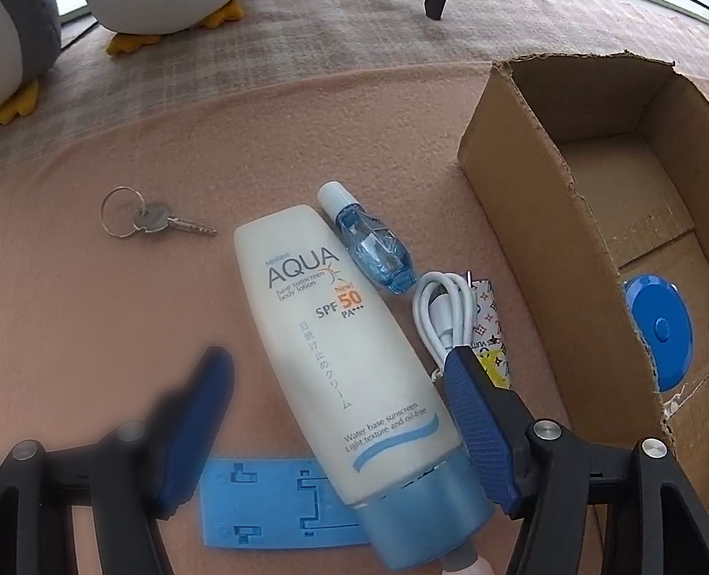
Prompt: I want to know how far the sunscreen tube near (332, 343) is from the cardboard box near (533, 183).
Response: 9.1cm

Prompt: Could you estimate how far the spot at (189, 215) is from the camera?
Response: 16.7cm

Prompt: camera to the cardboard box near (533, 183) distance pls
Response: 12.9cm

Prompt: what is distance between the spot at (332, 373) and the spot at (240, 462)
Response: 5.1cm

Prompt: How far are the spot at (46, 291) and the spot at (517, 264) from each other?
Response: 21.9cm

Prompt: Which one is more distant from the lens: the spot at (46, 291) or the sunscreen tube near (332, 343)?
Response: the spot at (46, 291)

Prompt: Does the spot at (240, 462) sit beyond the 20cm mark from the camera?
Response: nope

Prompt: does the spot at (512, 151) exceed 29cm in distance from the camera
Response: nope

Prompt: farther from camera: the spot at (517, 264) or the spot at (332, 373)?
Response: the spot at (517, 264)

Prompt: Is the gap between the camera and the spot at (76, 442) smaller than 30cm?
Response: yep

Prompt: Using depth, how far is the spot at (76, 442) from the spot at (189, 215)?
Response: 11.7cm

